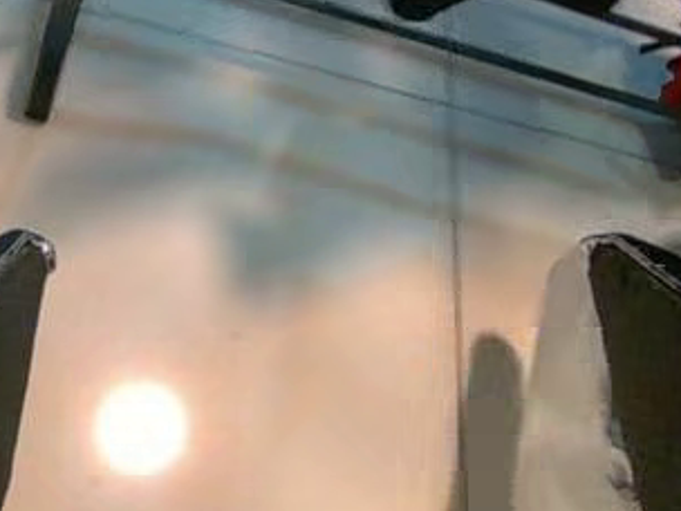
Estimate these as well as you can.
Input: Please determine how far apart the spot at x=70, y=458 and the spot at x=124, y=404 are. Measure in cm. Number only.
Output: 6.1
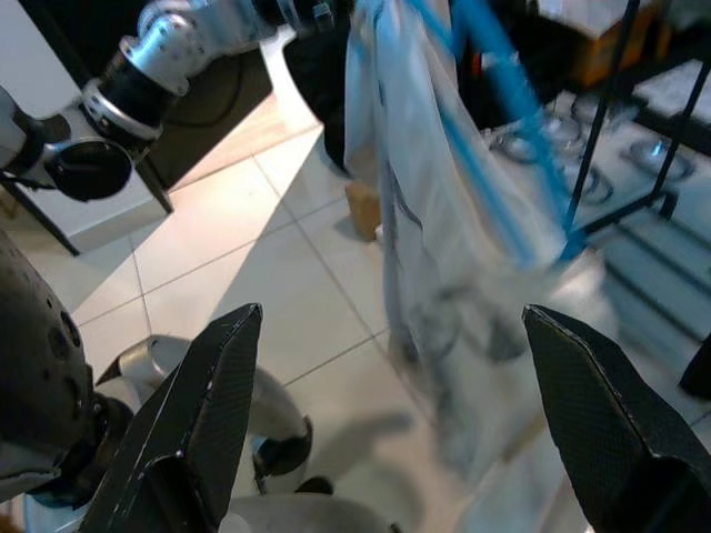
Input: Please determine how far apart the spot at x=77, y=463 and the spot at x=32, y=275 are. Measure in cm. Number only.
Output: 13.3
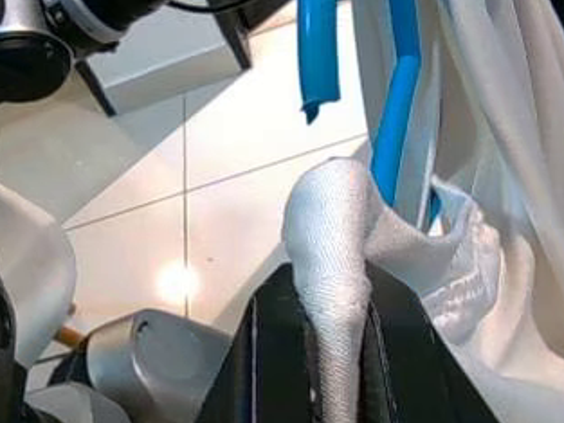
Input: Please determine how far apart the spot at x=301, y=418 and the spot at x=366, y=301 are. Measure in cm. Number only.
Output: 1.8
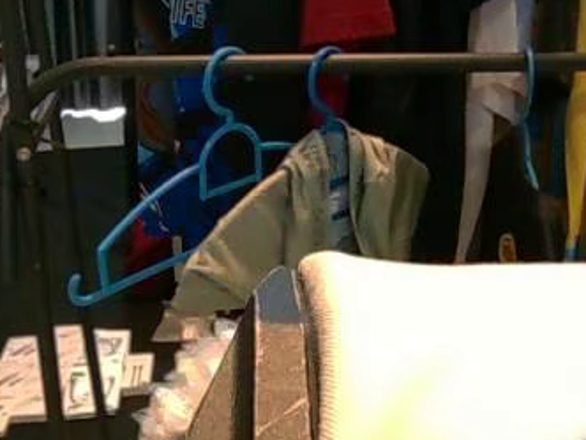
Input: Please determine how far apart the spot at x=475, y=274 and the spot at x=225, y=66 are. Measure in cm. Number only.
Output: 53.1
